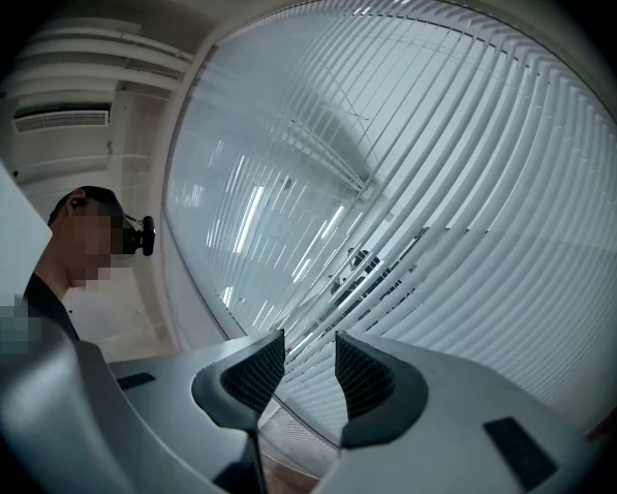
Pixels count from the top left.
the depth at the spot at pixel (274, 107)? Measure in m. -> 0.266
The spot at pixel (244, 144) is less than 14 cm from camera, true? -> No
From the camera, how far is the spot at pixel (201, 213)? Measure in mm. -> 469
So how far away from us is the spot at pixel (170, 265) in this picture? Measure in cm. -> 82.1
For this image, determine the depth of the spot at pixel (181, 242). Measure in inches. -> 24.6
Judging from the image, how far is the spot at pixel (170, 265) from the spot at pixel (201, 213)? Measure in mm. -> 687
